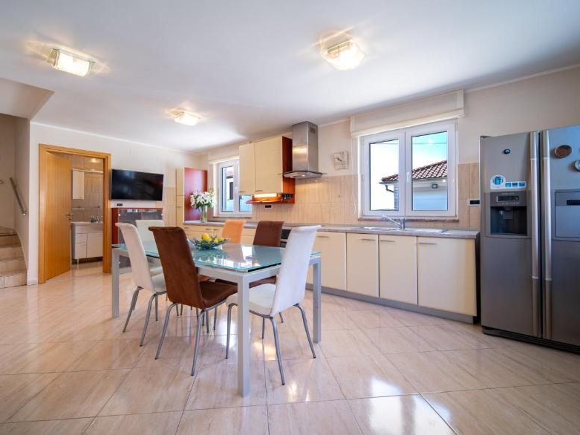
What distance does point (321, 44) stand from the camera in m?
2.11

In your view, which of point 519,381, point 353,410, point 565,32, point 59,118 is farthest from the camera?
point 59,118

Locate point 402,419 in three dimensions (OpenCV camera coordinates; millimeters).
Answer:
(555, 994, 1371)

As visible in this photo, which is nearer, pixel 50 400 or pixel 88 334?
pixel 50 400

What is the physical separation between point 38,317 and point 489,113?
4.86 meters

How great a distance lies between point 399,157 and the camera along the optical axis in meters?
3.38

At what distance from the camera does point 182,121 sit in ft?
11.8

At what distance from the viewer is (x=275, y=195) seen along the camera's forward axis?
4255mm

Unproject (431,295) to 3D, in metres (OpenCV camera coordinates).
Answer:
(1.36, 0.75, 2.67)

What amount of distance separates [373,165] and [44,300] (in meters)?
4.29

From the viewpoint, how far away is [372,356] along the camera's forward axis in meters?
1.97

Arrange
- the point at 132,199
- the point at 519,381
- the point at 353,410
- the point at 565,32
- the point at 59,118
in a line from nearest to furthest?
the point at 353,410 → the point at 519,381 → the point at 565,32 → the point at 59,118 → the point at 132,199

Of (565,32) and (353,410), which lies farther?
(565,32)

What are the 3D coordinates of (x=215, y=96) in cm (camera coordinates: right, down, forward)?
(-83, -135, 307)

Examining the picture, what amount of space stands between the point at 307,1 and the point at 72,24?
161 cm

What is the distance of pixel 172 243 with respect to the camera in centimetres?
168

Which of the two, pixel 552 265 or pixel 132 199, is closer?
pixel 552 265

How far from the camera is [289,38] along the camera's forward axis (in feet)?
6.73

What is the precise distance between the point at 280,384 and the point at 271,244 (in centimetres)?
140

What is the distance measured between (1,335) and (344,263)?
320cm

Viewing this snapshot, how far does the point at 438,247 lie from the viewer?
2630 millimetres

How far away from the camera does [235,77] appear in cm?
265

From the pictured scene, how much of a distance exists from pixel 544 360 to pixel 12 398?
329 cm
